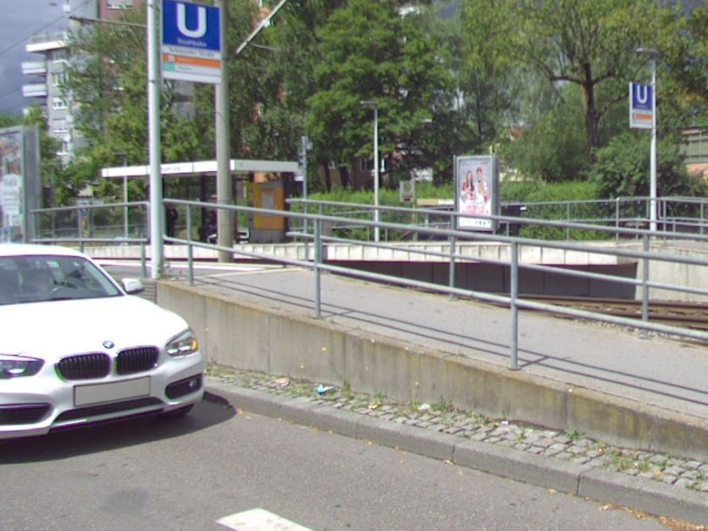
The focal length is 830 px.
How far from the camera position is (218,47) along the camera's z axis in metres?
10.3

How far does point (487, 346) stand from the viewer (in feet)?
21.2

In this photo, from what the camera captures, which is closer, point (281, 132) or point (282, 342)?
point (282, 342)

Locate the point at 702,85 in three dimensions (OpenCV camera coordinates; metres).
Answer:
(10.34, -5.23, 23.17)

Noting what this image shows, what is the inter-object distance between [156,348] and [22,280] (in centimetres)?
222

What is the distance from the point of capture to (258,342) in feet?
26.7

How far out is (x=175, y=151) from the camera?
5587 centimetres

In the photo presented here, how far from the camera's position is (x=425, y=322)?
7.52 m

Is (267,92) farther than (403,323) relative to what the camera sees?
Yes

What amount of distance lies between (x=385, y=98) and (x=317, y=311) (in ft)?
152

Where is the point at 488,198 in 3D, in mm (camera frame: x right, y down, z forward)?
(3397, -1655, 20749)

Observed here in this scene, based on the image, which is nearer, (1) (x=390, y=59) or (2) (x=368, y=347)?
(2) (x=368, y=347)

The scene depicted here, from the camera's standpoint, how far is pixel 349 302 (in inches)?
341

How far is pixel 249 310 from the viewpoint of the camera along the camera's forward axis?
831 centimetres

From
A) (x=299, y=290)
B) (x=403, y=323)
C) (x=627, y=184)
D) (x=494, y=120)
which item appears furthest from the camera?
(x=494, y=120)

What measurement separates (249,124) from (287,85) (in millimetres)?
3659

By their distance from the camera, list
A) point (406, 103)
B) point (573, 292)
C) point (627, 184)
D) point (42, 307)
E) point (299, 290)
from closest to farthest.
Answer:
point (42, 307) < point (299, 290) < point (573, 292) < point (627, 184) < point (406, 103)

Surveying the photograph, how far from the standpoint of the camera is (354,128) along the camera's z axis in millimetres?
48832

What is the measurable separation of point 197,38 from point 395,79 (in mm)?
39444

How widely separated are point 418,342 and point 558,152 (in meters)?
41.0

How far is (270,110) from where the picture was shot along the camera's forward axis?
52.6 m

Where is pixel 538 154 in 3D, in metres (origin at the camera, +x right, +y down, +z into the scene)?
(10.28, -6.01, 45.29)

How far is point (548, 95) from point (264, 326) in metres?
39.5
